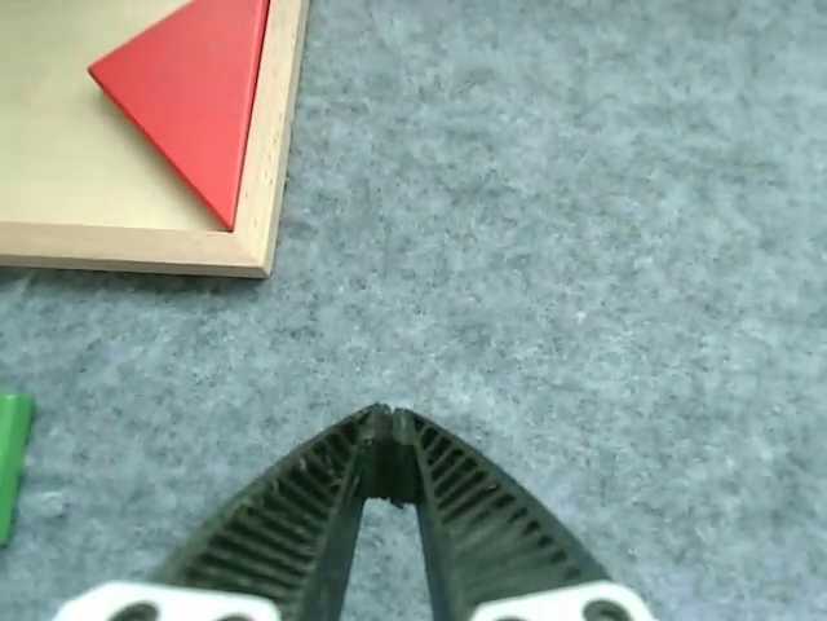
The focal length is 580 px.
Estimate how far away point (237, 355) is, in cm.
15.5
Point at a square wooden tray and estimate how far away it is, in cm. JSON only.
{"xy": [91, 197], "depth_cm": 16.6}
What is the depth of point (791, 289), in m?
0.162
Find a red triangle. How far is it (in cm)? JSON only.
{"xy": [182, 78], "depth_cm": 16.8}
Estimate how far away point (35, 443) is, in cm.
14.7
